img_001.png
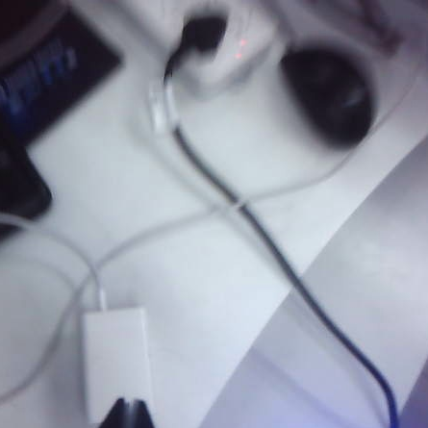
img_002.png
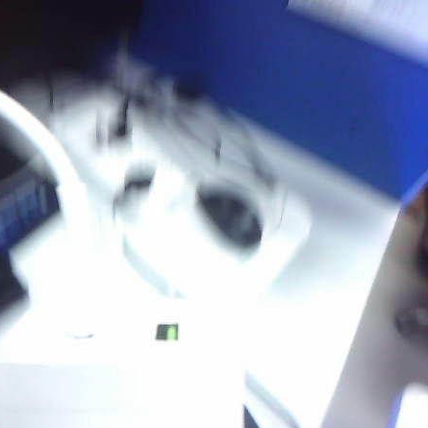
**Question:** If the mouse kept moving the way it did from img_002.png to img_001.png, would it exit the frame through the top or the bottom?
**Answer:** The top

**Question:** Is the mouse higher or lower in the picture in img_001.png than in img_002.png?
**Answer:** Higher

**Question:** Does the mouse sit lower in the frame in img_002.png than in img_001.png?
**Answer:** Yes

